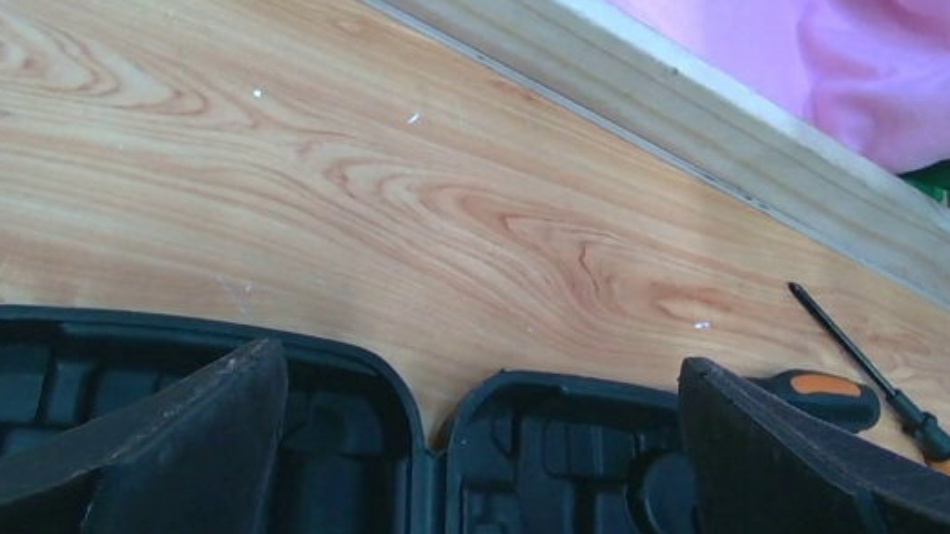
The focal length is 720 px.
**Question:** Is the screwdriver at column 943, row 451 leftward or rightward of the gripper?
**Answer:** right

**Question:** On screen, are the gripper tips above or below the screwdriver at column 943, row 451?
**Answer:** above

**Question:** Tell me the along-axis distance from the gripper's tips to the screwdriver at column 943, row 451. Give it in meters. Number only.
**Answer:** 0.093

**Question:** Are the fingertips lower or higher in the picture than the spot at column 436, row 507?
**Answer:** higher

